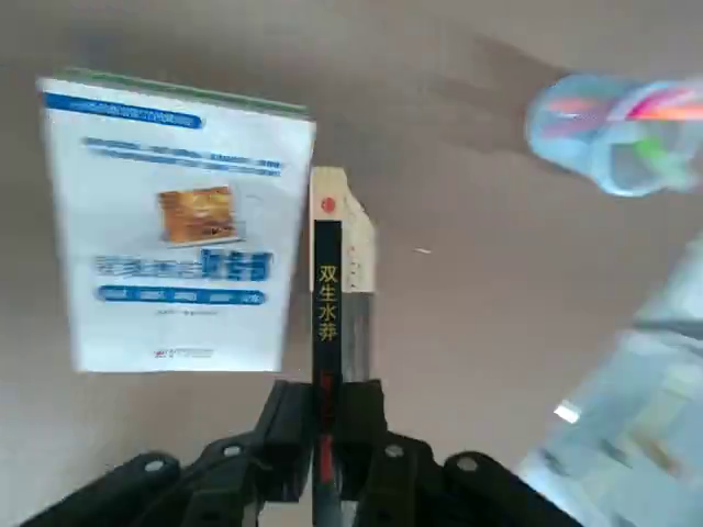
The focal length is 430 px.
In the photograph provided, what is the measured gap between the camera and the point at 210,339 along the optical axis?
38.4cm

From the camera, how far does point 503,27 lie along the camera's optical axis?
35.4 centimetres

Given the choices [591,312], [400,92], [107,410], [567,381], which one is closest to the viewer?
[400,92]

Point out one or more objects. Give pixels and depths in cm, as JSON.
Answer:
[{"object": "book", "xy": [327, 296], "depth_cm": 13.9}]

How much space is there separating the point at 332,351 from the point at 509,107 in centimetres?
34.3

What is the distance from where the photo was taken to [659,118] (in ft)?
1.034

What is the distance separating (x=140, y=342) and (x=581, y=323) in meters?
0.535

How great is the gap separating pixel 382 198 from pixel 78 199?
0.247m

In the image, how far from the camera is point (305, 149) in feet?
1.042

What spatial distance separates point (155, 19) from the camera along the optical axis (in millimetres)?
292

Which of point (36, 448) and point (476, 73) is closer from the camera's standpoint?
point (476, 73)

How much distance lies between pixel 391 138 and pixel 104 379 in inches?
14.62

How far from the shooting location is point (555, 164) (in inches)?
17.11

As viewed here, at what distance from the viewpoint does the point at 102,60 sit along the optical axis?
29.6 cm

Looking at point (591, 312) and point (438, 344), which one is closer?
point (438, 344)

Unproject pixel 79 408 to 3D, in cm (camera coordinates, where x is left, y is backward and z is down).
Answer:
(28.8, -44.0, 14.8)

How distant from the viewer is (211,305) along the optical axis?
366 millimetres

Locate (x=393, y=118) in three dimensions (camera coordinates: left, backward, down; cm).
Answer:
(-3.4, -36.9, -13.1)
